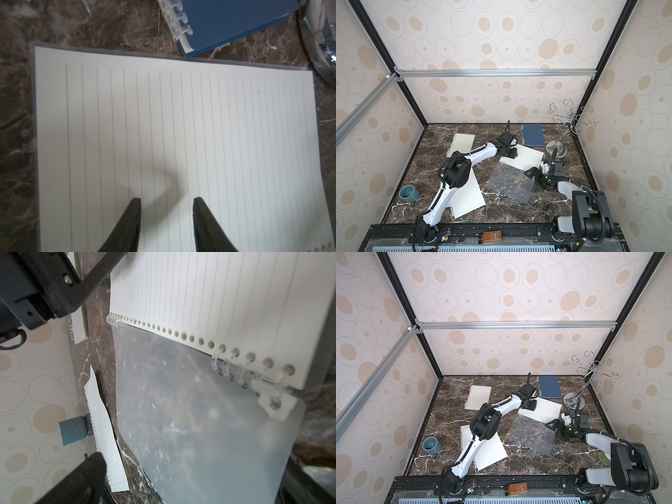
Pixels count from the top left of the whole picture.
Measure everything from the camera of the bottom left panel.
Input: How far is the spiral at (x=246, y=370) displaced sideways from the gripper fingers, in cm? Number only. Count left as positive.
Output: -3.6
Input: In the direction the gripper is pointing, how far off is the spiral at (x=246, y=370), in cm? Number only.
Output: 2.7
